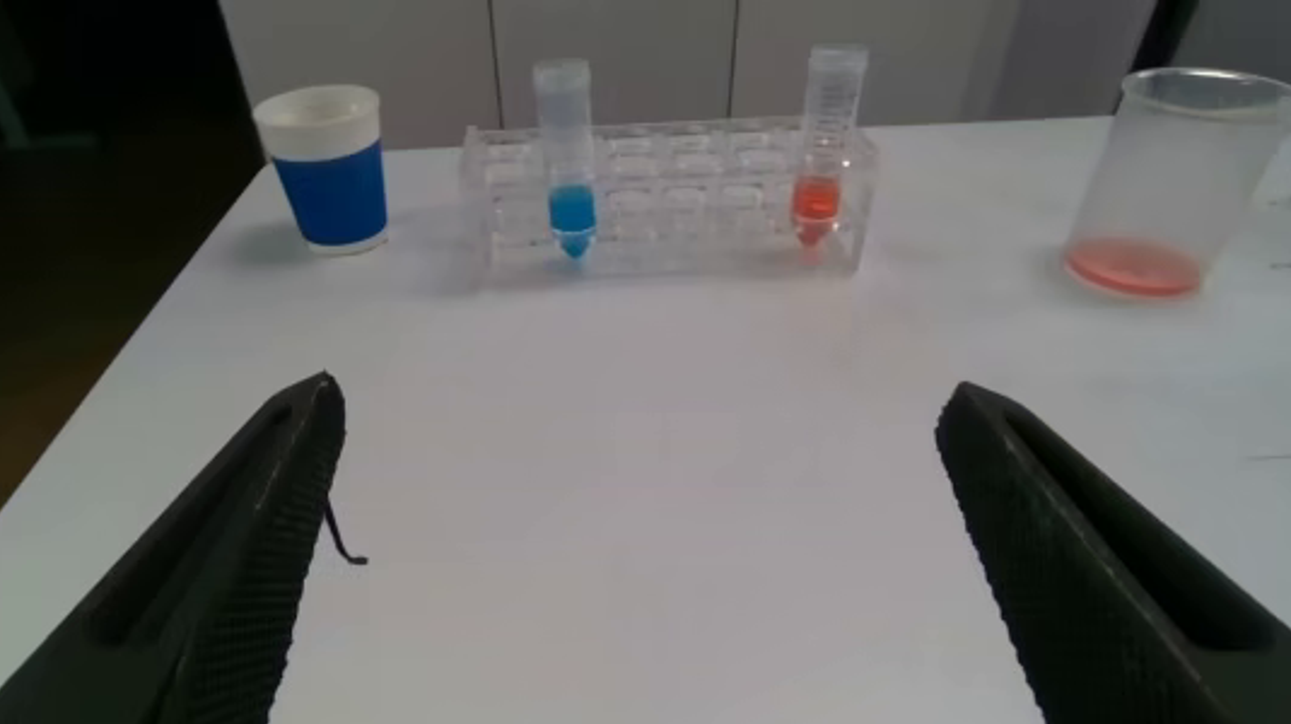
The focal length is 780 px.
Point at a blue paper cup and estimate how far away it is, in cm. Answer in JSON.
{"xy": [317, 121], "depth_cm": 45.6}
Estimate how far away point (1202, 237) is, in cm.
41.1
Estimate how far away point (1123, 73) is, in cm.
114.6
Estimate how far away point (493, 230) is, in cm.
46.6
